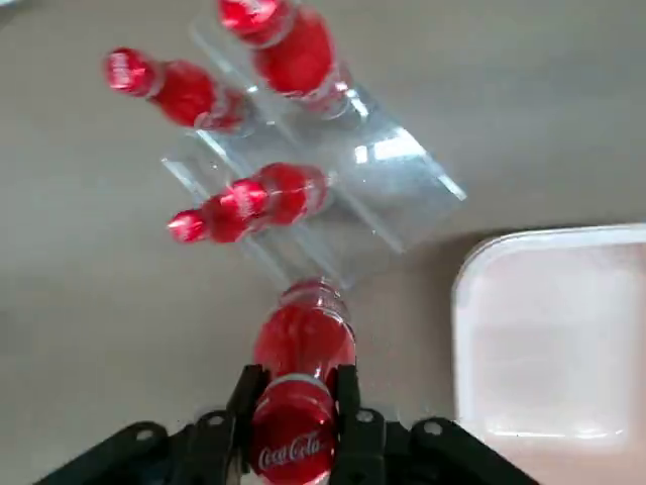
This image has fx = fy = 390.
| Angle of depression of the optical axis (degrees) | 74 |
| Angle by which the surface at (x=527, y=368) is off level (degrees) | 0 |
